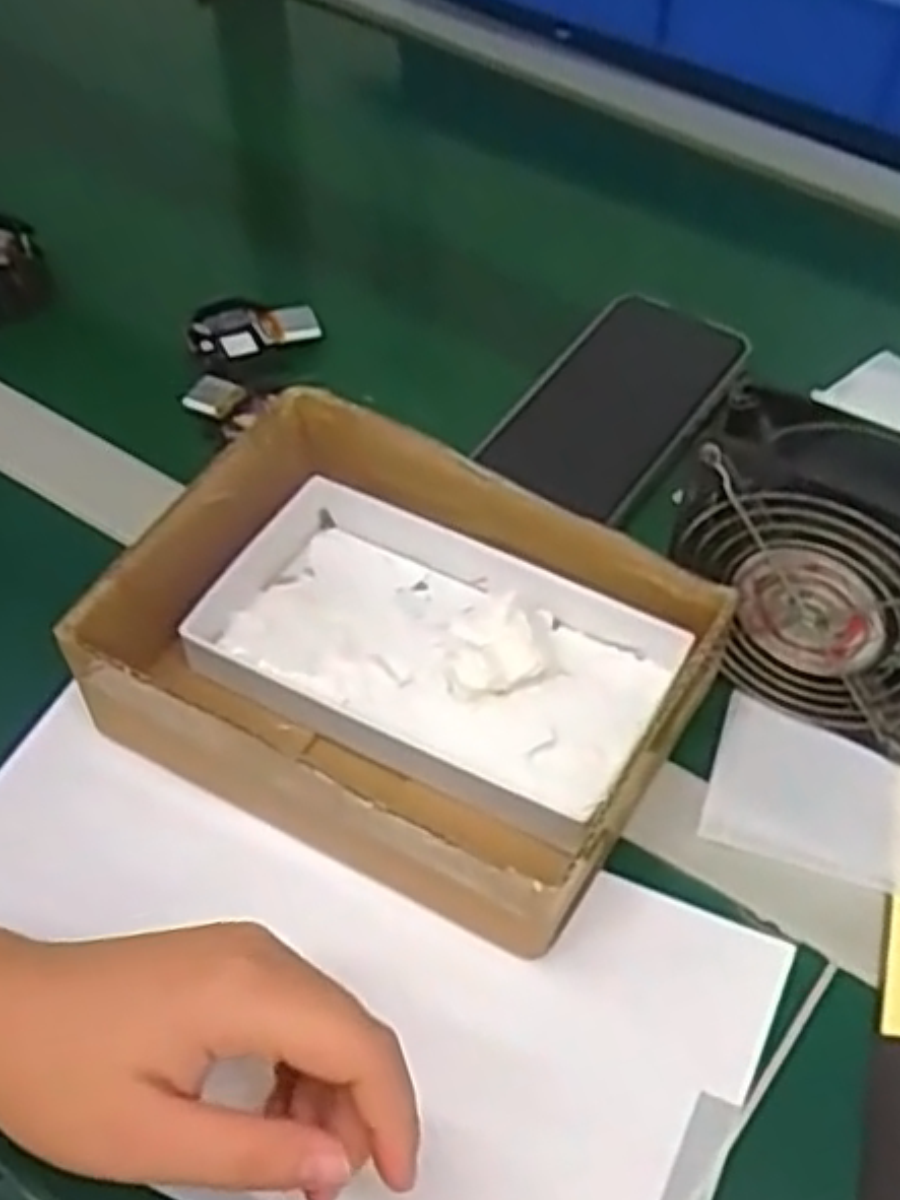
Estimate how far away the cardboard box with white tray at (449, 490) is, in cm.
46.9
